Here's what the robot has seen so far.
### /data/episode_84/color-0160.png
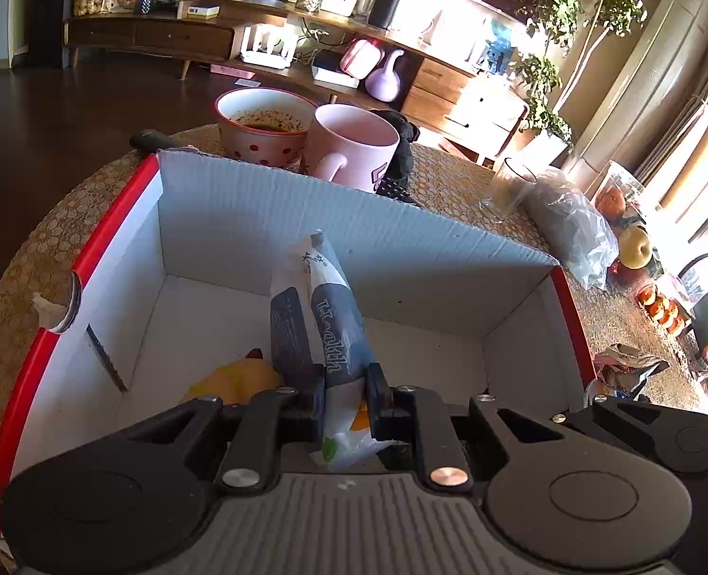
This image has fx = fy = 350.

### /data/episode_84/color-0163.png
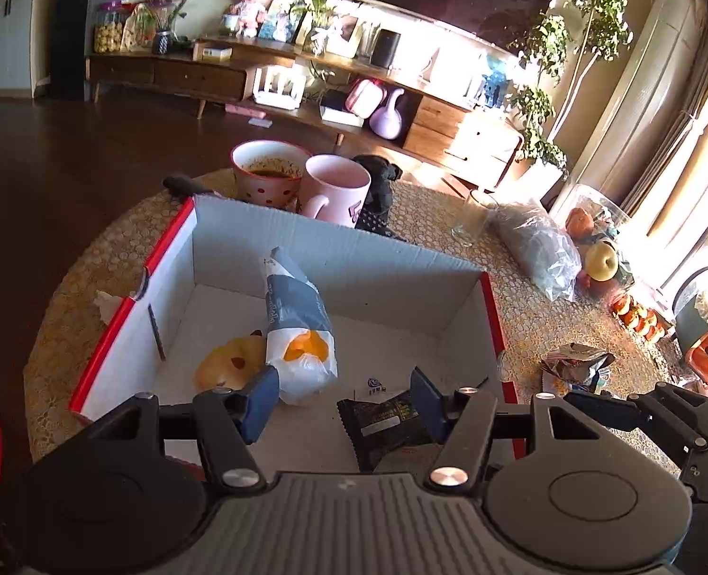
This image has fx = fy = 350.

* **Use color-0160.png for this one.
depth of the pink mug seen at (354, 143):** 27.2cm
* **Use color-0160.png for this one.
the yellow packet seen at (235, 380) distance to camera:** 17.2cm
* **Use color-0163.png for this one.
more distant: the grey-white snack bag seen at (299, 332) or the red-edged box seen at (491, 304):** the red-edged box
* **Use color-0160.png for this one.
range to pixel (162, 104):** 129.5cm
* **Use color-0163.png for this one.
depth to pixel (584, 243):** 55.4cm
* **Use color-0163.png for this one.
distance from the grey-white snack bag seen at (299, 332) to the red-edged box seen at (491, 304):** 16.5cm
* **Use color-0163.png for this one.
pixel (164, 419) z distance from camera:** 8.3cm
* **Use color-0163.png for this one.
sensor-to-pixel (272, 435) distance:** 26.7cm
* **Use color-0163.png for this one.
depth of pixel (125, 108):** 162.6cm
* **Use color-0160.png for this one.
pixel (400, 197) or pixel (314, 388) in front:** pixel (314, 388)
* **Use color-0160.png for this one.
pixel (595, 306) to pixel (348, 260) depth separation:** 19.5cm
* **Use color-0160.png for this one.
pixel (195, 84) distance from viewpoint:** 146.6cm
